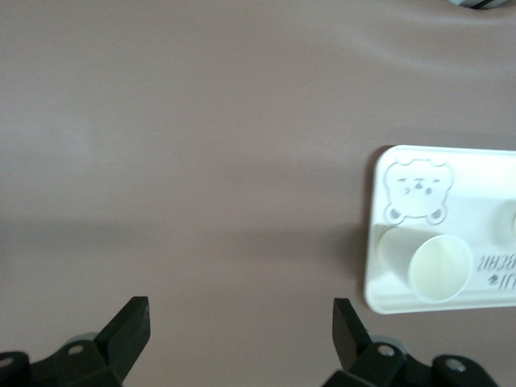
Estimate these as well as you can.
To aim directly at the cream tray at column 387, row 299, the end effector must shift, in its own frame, down.
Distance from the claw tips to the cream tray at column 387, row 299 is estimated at 0.316 m.
